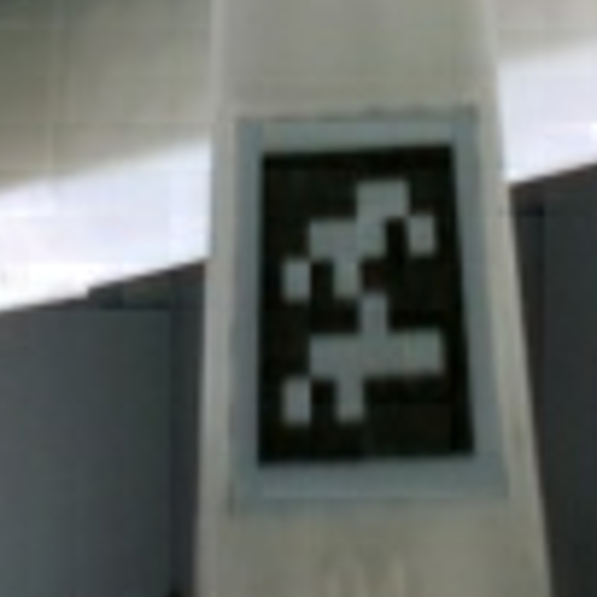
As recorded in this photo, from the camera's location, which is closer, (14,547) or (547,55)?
(547,55)

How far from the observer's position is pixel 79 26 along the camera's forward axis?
0.178 m

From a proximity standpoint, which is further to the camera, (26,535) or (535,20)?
(26,535)

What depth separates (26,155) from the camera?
0.170m

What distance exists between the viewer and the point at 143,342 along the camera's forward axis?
250 millimetres

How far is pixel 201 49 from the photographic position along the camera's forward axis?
174 millimetres

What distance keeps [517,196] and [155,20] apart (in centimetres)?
10.4

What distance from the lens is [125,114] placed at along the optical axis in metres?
0.171

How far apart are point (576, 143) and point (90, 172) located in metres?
0.093

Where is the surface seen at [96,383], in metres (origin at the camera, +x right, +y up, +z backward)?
(-0.056, -0.013, -0.258)

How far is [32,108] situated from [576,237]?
14.4 centimetres

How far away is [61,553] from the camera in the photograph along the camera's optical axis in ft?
0.978

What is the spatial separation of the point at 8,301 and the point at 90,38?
1.32 inches

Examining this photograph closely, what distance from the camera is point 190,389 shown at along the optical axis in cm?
26.1

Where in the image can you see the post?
(371,266)

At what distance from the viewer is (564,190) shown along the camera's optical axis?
23.6 centimetres

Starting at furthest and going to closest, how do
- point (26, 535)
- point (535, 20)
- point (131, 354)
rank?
point (26, 535), point (131, 354), point (535, 20)

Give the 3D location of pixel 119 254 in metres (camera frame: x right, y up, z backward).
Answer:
(-0.035, 0.005, -0.179)
